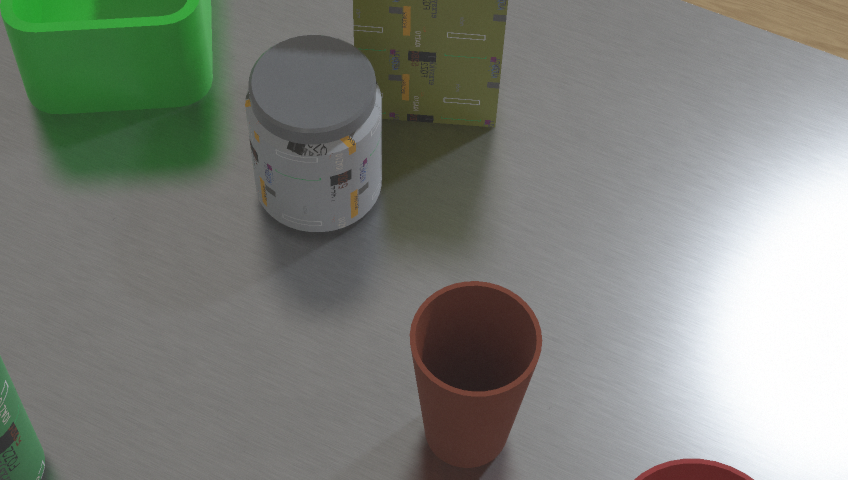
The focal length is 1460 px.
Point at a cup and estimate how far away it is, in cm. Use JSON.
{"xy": [472, 357], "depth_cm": 85.7}
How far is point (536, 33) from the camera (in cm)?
105.6
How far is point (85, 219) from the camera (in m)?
0.957
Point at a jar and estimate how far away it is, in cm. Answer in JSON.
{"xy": [315, 132], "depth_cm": 86.6}
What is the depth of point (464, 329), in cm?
83.5
